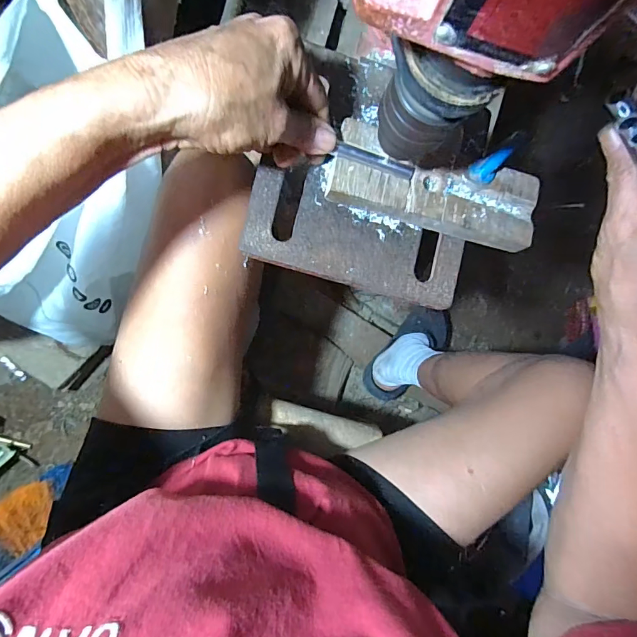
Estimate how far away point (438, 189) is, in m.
0.29
